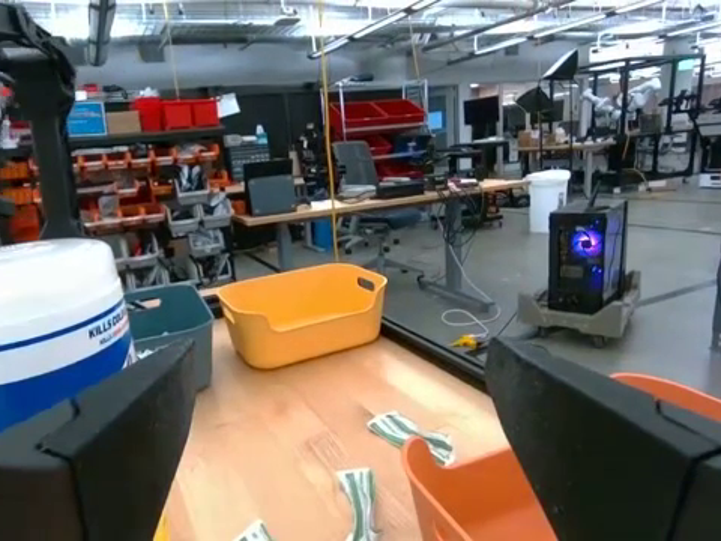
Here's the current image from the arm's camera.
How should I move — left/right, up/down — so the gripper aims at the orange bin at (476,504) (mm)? 106 millimetres right, then 190 millimetres down
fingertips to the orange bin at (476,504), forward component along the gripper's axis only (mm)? approx. 141 millimetres
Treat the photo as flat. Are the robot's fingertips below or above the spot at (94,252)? below
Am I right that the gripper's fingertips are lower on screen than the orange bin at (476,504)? no
